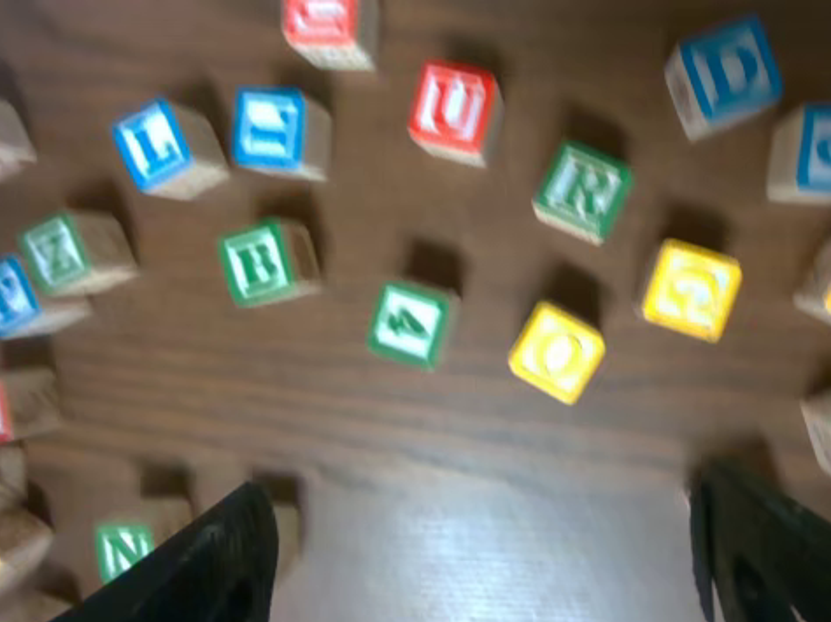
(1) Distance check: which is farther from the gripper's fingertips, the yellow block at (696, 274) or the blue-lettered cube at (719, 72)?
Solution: the blue-lettered cube
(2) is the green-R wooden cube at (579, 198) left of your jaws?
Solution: no
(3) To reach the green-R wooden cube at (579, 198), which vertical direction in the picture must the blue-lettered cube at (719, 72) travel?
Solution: down
